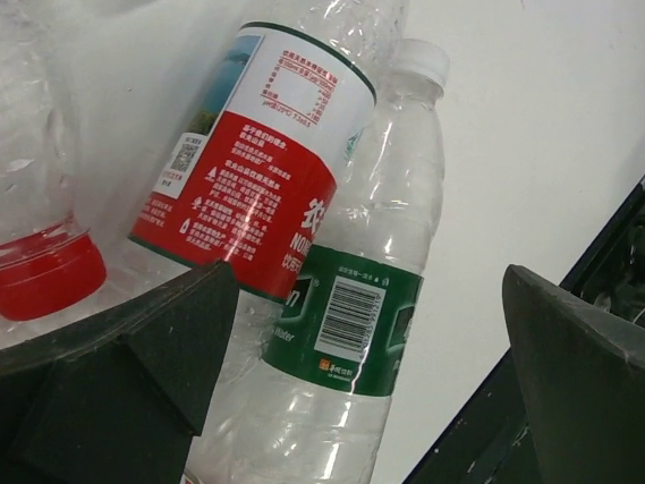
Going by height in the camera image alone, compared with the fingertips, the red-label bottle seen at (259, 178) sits higher.
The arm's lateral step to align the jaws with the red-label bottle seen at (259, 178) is 0.038 m to the left.
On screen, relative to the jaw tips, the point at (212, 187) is higher.
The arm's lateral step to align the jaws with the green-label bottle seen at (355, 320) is 0.007 m to the left.
